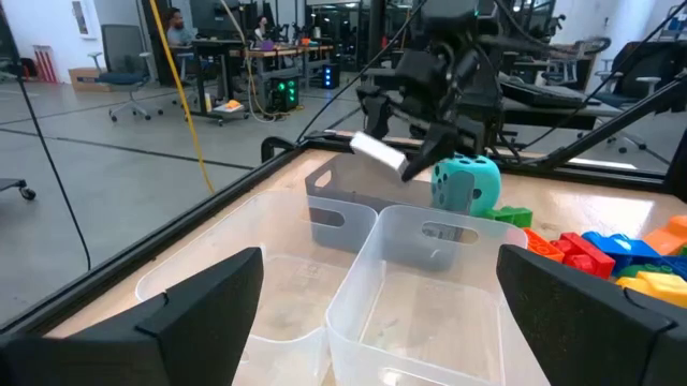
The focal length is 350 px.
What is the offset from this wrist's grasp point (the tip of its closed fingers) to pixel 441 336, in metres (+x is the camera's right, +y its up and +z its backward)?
(0.077, -0.108, -0.207)

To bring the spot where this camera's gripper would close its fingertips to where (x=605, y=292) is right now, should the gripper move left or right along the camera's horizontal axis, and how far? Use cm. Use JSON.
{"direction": "right", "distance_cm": 4.4}

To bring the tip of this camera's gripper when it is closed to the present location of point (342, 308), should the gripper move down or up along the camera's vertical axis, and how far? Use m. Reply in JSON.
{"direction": "down", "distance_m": 0.064}

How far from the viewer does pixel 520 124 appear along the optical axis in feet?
3.574

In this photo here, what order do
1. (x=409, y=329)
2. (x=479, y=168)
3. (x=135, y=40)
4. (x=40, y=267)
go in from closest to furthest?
(x=409, y=329) < (x=479, y=168) < (x=40, y=267) < (x=135, y=40)

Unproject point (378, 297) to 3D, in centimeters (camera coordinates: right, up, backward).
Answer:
(3.3, -10.4, -36.1)

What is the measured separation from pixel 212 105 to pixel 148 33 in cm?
158.1

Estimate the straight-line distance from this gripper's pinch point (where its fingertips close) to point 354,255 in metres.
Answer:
0.306

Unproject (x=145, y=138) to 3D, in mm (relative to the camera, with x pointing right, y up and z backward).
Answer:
(-2150, 624, -3697)

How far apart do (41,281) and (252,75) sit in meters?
3.709

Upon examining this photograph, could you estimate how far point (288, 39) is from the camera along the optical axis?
4.795 metres

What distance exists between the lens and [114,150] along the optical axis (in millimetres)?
3306

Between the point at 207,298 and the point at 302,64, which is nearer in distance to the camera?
the point at 207,298

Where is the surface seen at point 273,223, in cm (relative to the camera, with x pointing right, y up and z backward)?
(-8.9, -3.2, -42.5)

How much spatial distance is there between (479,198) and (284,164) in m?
0.382

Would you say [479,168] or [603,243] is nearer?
[603,243]

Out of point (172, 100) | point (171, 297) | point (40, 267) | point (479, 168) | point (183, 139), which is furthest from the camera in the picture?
point (172, 100)

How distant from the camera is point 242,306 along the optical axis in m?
0.090

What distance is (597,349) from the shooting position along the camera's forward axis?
0.070 m

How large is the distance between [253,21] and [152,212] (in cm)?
324.3

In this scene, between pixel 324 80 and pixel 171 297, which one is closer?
pixel 171 297

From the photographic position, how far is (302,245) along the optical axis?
16.99 inches

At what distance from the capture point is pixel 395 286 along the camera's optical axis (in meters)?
0.378

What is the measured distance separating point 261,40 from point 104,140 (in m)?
2.158

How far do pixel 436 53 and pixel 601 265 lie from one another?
303 millimetres

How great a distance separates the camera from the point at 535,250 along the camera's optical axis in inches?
16.12

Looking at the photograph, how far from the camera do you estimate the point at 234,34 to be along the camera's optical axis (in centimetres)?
441.8
